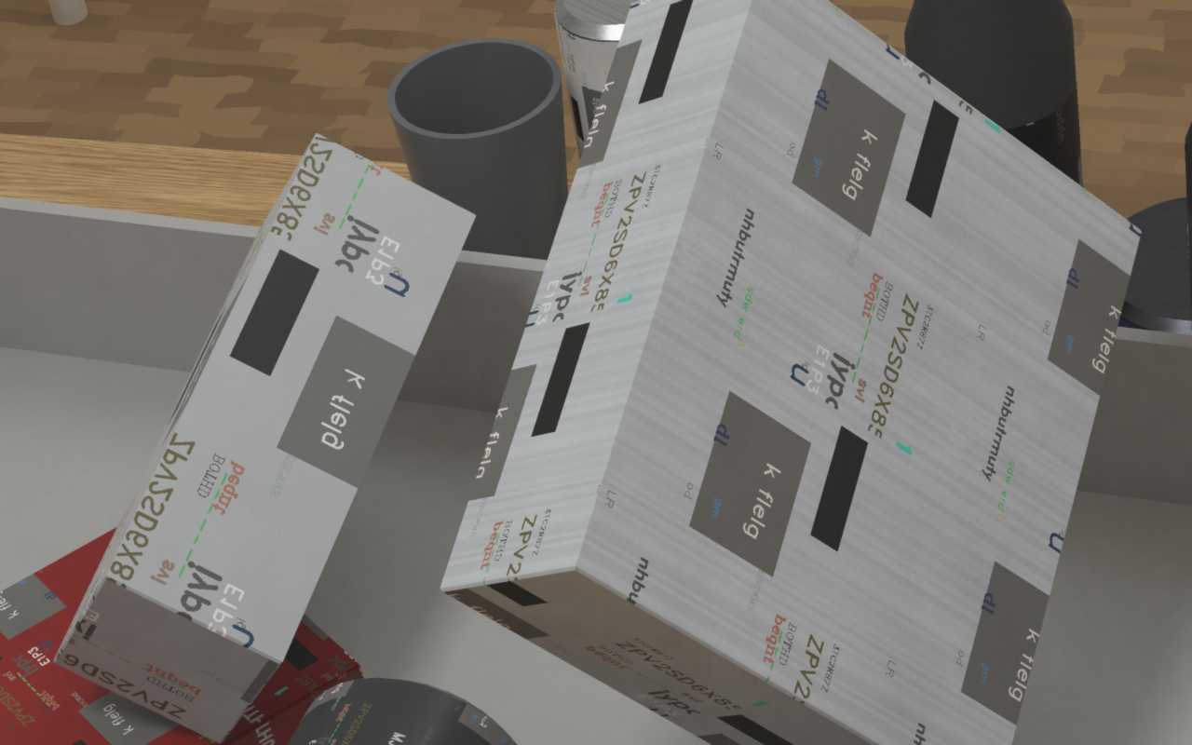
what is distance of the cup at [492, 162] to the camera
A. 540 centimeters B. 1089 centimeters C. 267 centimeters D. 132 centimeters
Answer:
D. 132 centimeters
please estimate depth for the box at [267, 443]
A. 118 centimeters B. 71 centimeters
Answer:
A. 118 centimeters
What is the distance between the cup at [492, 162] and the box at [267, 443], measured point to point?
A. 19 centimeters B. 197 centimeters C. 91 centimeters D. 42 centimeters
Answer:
A. 19 centimeters
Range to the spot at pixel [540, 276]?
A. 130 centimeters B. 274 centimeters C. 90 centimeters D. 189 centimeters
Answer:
A. 130 centimeters
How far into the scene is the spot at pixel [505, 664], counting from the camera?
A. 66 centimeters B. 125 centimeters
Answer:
B. 125 centimeters
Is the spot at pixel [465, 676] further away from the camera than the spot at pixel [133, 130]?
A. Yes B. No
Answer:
B. No
